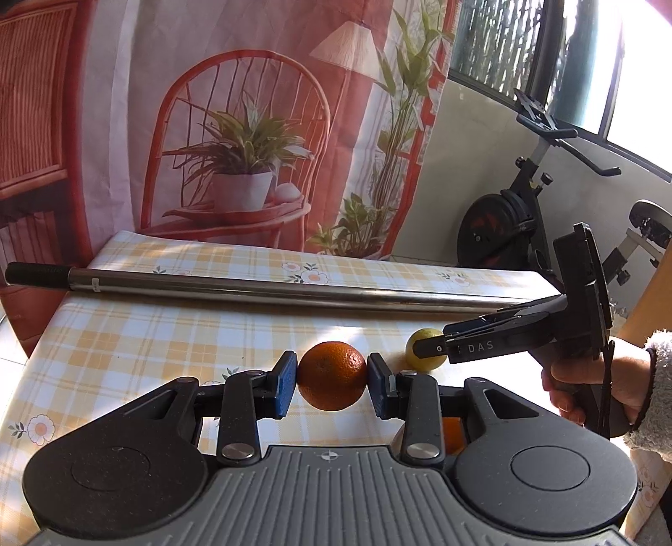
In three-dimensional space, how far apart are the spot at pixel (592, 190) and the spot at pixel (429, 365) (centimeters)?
about 131.4 centimeters

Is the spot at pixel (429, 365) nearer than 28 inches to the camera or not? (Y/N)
Y

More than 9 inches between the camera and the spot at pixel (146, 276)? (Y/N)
Y

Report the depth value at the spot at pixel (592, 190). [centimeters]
about 95.8 centimeters

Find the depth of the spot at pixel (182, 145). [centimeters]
about 46.1 centimeters

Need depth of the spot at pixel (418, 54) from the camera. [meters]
about 0.713 meters

